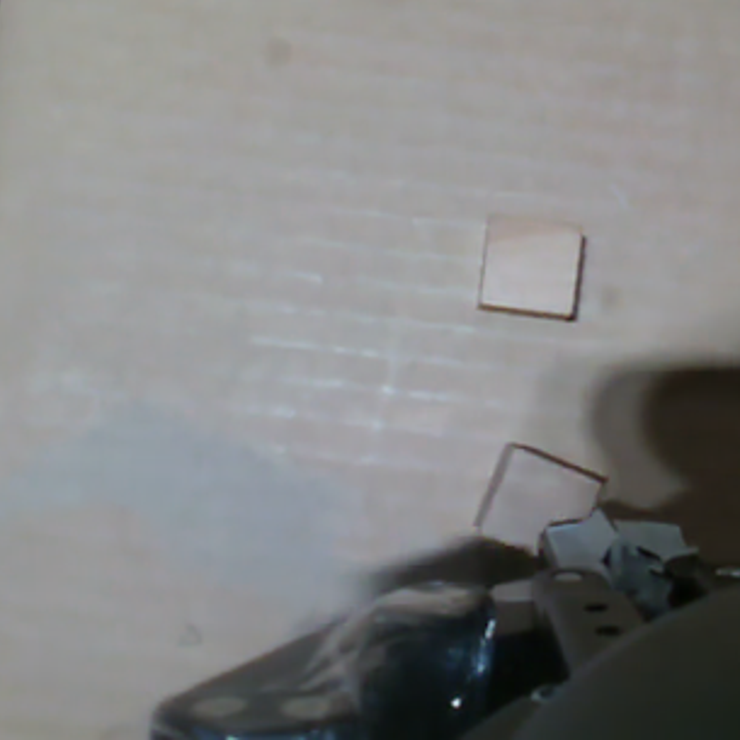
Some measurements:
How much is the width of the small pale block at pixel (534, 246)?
0.8 inches
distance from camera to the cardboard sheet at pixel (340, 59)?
10.1 inches
